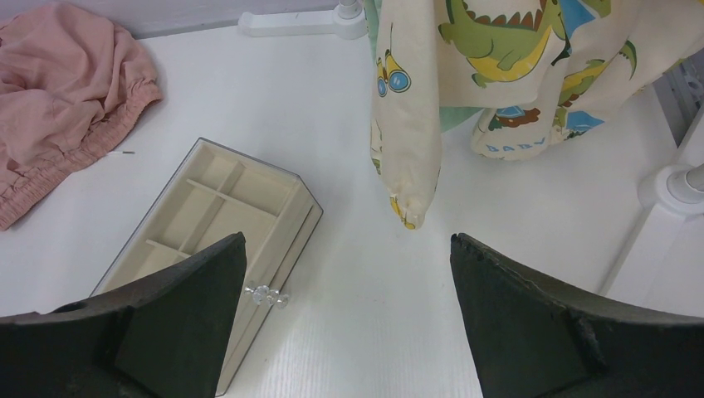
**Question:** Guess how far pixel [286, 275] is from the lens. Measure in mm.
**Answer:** 417 mm.

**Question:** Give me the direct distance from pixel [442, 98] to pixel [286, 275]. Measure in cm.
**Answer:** 27.7 cm.

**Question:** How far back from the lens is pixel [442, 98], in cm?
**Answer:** 22.8 cm.

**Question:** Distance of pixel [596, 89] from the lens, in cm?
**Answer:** 29.0 cm.

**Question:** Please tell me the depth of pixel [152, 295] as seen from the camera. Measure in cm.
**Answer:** 8.3 cm.

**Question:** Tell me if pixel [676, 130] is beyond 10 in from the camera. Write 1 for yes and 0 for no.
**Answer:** 1

